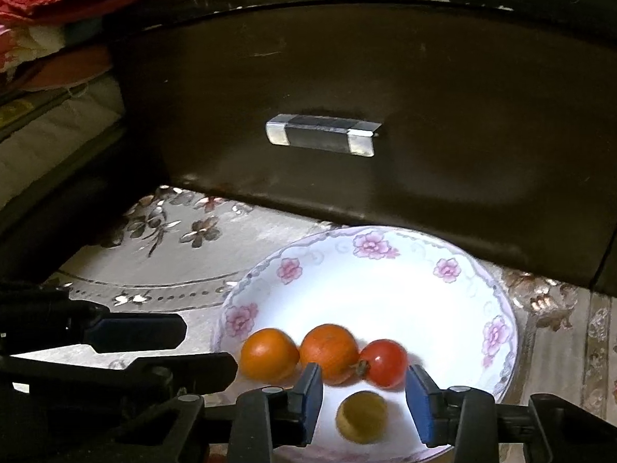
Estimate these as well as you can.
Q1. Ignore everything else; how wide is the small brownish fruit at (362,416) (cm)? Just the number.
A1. 2.7

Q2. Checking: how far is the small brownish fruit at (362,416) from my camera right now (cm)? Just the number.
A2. 18.6

